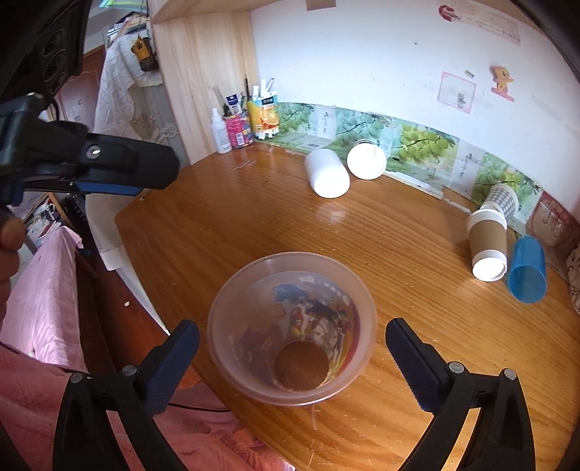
### Give me the range from the camera to the cup at column 291, row 328. Reply in plain English.
19.5 cm or so.

### Let me know the depth of the surface at column 228, row 148. Reply in plain English.
Looks like 55.4 cm.

### At what distance from the camera does the surface at column 421, row 268 appear? Reply in plain English.
I'd estimate 25.5 cm.

### Does the surface at column 382, row 117 lie farther from the camera than the surface at column 320, row 93?
No

### What distance is the surface at column 113, row 263 from the camera at? Reply in plain English.
The depth is 56.4 cm.

### At what distance from the camera does the surface at column 201, row 76 appear? Reply in plain English.
Approximately 40.4 cm.

### How far is the surface at column 382, row 117 to the cup at column 291, row 328? Reply in plain English.
Best guess: 46.7 cm.

### Please verify whether the lens is less than 5 cm from the surface at column 372, row 334.
No

